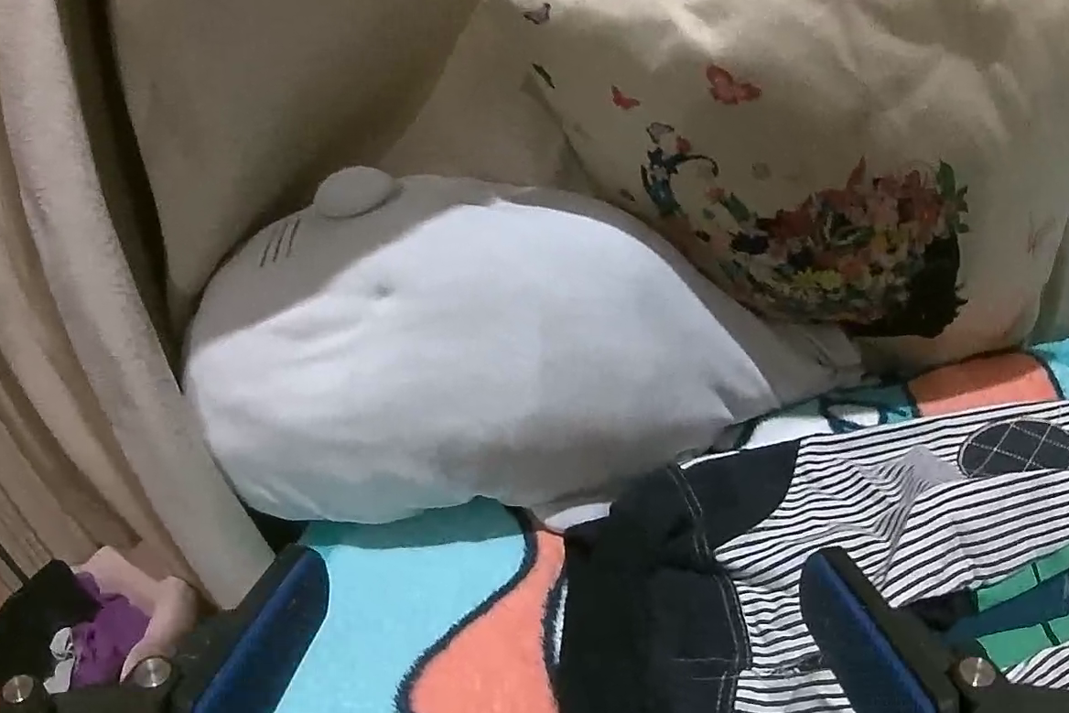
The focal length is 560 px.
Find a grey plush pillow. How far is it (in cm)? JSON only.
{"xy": [461, 365], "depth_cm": 29.0}
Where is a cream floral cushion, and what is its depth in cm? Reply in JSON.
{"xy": [827, 155], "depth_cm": 24.7}
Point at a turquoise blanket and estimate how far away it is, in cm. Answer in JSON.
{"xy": [388, 594], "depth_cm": 31.4}
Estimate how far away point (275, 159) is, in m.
0.31
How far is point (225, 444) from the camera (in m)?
0.33
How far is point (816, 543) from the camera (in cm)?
25.8
